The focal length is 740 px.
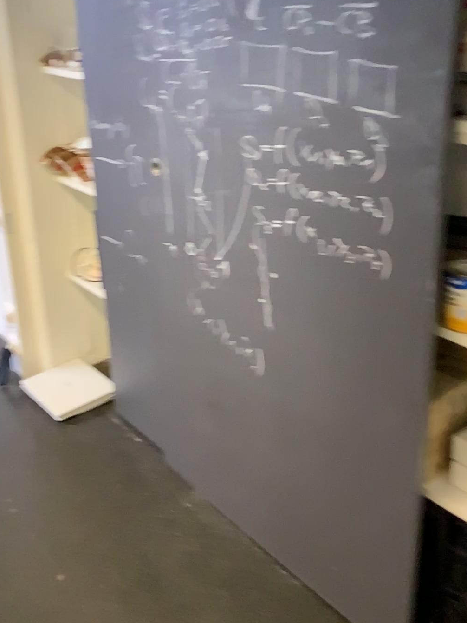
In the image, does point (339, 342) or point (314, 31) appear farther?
point (339, 342)

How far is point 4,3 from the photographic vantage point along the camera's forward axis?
250cm

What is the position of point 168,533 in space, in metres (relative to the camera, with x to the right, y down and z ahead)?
(-0.19, 0.66, 2.25)

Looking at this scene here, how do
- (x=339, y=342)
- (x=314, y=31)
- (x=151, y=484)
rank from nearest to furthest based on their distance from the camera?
(x=314, y=31) → (x=339, y=342) → (x=151, y=484)

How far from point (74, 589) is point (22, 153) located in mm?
1538

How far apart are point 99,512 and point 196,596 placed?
46 cm

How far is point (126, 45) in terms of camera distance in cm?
205

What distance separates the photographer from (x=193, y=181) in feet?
6.37

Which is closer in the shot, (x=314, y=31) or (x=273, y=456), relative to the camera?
(x=314, y=31)

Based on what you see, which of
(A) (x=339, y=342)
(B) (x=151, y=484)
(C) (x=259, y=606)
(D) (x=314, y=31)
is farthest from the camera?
(B) (x=151, y=484)

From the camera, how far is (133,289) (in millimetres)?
2439

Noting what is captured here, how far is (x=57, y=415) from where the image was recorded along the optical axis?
9.20 ft

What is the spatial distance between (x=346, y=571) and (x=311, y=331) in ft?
2.05

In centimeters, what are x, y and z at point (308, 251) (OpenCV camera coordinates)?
(17, -14, 166)

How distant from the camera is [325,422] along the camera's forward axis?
1790 mm

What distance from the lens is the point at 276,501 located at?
206 centimetres

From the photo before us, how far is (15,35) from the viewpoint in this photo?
255cm

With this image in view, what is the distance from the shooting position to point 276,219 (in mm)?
1717

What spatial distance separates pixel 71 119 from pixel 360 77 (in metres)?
1.62

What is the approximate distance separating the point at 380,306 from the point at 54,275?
177 cm

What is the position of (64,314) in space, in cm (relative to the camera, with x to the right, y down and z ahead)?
(-70, 1, 305)

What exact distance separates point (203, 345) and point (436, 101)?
1070mm
